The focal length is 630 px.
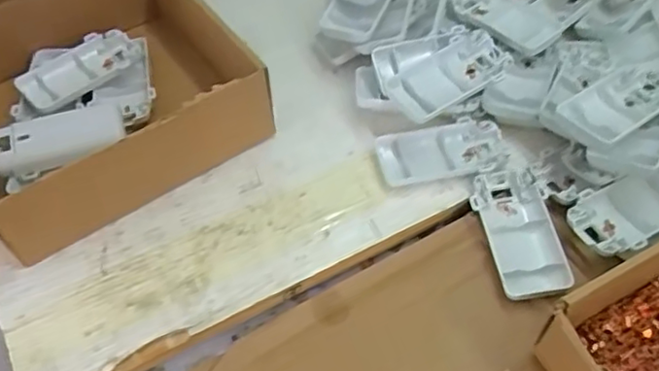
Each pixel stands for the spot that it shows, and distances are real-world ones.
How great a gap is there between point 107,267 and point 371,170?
0.198m

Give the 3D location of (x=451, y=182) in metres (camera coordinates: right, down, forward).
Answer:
(0.088, -0.002, 0.456)

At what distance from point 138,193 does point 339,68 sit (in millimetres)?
199

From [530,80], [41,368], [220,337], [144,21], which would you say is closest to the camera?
[41,368]

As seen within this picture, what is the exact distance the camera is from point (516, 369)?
15.25 inches

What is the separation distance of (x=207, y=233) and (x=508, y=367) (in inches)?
8.52

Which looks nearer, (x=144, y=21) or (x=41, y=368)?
(x=41, y=368)

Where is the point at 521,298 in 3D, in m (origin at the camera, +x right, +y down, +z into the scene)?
(0.124, 0.073, 0.406)

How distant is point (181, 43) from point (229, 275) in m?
0.285

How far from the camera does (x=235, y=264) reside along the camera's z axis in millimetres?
424

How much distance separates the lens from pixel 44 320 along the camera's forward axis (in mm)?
400

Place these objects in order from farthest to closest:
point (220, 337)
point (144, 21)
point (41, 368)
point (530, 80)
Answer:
point (144, 21)
point (530, 80)
point (220, 337)
point (41, 368)

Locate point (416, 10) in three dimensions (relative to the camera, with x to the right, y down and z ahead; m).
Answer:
(0.073, -0.147, 0.526)

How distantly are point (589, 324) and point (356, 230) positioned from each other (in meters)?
0.159

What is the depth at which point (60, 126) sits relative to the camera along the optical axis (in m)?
0.468

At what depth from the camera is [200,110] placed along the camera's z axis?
42.3 centimetres

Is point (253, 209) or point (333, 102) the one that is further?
point (333, 102)

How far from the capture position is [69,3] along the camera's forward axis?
0.515 meters

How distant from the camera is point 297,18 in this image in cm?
59.2

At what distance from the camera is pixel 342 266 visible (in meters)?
0.432

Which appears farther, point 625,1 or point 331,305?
point 625,1

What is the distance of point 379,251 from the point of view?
1.451 feet

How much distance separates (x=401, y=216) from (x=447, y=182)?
0.044m
